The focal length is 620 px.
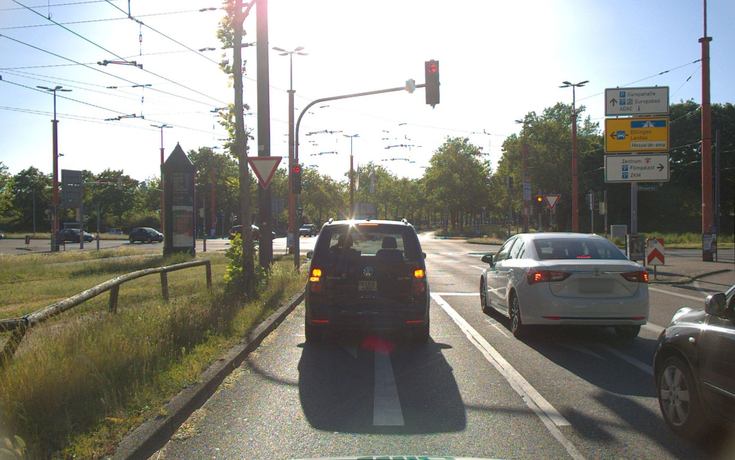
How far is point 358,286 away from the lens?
26.4 ft

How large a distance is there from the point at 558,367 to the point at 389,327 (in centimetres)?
225

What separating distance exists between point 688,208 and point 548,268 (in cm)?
6620

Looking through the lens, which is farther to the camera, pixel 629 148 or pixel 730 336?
pixel 629 148

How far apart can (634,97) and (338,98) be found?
11393mm

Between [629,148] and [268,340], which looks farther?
[629,148]

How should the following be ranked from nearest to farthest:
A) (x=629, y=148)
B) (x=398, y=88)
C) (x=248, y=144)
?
(x=248, y=144), (x=398, y=88), (x=629, y=148)

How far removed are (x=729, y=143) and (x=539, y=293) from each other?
62.6 metres

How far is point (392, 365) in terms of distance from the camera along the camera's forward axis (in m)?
7.31

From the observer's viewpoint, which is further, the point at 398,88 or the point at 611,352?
the point at 398,88

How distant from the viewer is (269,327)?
28.6 feet

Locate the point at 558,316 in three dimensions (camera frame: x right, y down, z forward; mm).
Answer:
(2434, 1130, 8124)

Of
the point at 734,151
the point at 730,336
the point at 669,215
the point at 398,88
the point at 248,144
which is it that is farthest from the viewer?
the point at 669,215

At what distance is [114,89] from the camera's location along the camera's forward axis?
2221 cm

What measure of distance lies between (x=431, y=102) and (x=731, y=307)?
13.3 m

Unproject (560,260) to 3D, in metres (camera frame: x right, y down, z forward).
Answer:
(2.56, 0.44, 8.45)

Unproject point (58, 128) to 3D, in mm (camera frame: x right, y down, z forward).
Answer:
(-25617, -7562, 50287)

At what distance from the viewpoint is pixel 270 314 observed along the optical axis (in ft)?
32.8

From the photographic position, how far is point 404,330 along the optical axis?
8488 mm

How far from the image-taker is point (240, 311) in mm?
9341

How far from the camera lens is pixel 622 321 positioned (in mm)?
8083

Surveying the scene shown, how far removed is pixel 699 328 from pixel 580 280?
11.7 feet

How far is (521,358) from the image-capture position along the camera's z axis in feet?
24.5
